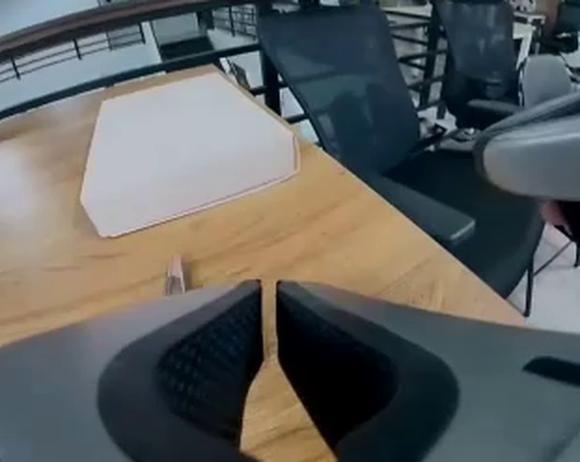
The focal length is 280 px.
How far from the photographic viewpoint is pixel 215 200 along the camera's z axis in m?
0.315

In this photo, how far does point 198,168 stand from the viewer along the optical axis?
0.278 metres

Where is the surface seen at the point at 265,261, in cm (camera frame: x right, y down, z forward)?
(-2.3, 2.9, 27.3)

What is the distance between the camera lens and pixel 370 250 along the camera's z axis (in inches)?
10.95

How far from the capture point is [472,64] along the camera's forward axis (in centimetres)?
115.7

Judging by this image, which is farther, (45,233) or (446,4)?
(446,4)

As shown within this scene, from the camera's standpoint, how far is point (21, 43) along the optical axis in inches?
19.16

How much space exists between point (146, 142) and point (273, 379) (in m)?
0.286

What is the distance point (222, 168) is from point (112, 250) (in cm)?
15.0

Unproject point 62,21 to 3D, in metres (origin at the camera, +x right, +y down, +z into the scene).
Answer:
(-0.674, -0.566, 0.513)

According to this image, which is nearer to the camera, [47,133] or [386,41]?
[47,133]

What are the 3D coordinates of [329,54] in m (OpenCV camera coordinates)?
(0.123, -0.500, 0.702)

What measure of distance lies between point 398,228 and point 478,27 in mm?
1616

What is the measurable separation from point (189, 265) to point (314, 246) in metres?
0.122

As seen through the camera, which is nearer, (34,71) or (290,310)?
(290,310)

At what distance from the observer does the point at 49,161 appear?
0.390 metres

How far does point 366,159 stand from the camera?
824 millimetres

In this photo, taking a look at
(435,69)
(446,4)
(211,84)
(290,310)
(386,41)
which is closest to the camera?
(290,310)

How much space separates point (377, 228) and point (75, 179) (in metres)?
0.422

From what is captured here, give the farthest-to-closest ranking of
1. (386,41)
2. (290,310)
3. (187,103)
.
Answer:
1. (386,41)
2. (187,103)
3. (290,310)

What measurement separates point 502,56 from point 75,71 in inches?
249.71

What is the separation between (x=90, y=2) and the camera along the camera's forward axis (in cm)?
352.4

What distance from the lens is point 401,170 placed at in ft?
2.941
